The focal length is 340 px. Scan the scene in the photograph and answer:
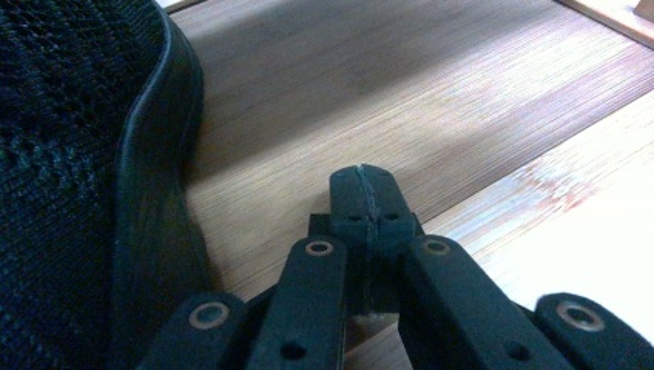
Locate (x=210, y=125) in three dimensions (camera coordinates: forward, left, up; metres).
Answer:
(0.147, 0.051, 0.026)

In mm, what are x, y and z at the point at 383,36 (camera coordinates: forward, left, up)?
(167, -28, 74)

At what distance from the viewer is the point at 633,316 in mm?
90

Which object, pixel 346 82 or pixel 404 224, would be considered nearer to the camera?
pixel 404 224

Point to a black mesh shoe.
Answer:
[70,154]

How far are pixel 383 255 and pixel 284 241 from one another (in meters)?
0.035

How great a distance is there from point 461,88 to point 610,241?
7.6 centimetres

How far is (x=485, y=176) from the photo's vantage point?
0.388 ft

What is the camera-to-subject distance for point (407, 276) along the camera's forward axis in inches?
2.82

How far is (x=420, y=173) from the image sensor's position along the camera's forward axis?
0.399ft

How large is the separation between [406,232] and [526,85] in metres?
0.105

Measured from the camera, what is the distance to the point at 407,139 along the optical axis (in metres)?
0.130

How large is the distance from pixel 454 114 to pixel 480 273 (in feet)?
0.286

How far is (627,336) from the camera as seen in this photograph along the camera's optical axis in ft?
0.166

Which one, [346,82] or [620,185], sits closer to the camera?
[620,185]

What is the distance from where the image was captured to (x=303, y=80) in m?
0.155

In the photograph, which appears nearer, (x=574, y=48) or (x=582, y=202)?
(x=582, y=202)

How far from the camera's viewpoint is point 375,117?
13.8 centimetres
